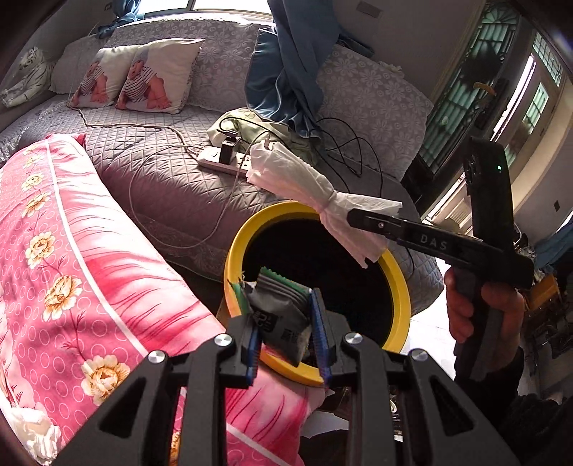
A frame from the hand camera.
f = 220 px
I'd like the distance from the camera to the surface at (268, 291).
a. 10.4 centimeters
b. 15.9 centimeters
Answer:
a.
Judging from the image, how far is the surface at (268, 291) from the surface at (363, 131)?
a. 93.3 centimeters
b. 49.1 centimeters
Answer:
a.
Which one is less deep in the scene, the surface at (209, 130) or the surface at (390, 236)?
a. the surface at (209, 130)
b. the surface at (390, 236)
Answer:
b.
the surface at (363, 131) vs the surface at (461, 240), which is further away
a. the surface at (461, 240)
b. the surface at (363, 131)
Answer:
b.
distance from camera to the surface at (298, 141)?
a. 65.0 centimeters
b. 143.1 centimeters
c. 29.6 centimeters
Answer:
a.
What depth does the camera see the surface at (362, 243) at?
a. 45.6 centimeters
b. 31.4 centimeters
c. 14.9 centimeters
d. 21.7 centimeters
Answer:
d.
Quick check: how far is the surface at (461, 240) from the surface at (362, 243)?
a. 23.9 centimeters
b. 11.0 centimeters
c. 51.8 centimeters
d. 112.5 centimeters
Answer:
b.
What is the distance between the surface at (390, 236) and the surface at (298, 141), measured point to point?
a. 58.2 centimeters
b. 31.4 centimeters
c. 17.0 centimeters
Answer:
a.
